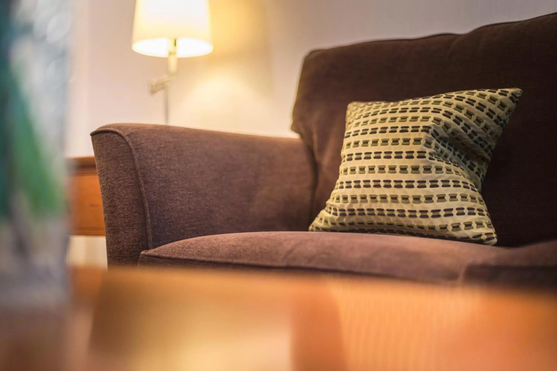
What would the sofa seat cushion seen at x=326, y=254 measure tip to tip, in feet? 2.0 feet
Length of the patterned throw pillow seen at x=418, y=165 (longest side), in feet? 1.6 feet
